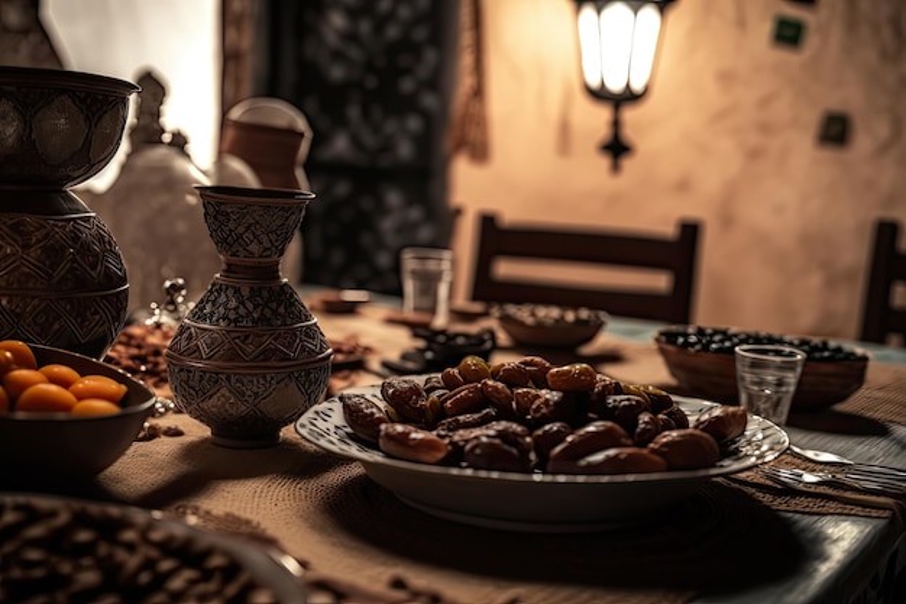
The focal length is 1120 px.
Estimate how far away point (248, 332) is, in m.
0.968
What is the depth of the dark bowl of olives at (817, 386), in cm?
130.8
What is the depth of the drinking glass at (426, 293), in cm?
181.2
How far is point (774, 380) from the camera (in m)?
1.174
